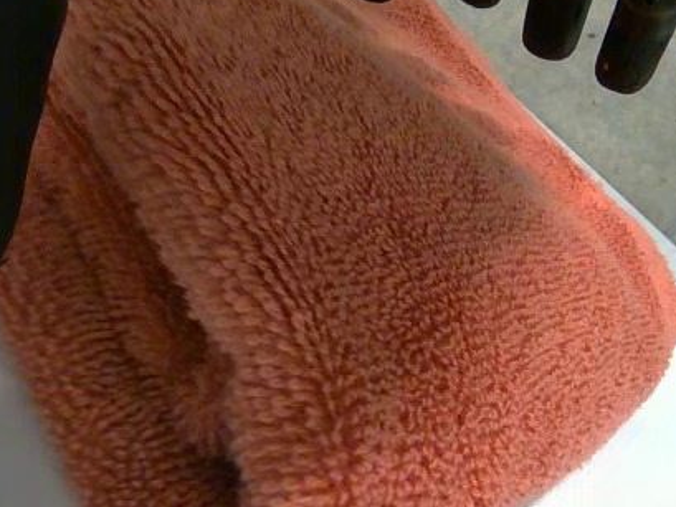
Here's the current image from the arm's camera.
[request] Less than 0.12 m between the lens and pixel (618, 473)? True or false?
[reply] false
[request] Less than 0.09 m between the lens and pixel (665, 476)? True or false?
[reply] false
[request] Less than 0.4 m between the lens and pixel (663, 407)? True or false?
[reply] true
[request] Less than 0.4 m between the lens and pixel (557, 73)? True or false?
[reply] false
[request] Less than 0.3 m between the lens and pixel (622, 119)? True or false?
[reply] false
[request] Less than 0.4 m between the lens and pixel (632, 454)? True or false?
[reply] true
